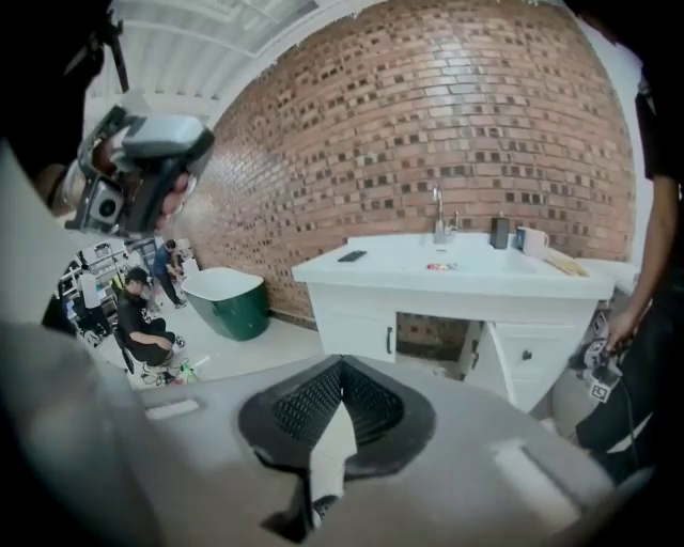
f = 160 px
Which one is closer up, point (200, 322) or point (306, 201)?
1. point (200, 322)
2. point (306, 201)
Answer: 2. point (306, 201)
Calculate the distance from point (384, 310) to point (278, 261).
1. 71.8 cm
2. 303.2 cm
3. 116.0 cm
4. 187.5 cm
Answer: 3. 116.0 cm
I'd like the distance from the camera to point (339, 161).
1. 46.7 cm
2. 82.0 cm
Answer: 2. 82.0 cm
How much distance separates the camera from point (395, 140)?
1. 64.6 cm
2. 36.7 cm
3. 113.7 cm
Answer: 1. 64.6 cm
